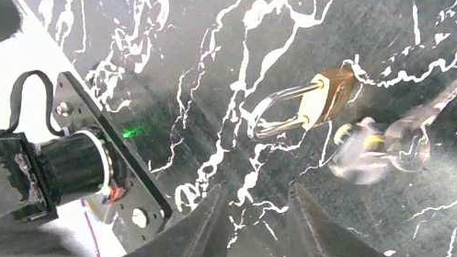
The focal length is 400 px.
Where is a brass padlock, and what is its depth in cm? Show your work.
Pixel: (325, 93)
Endpoints: (293, 87), (310, 127)
Span in the image = sqrt((310 - 293)^2 + (127 - 87)^2) = 43 px
Physical span ≈ 2.3 cm
Distance = focal length * physical span / span in the image = 400 * 2.3 / 43 = 21.4 cm
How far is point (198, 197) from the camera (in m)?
0.33
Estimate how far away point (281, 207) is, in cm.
26.9
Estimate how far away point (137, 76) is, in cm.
33.6
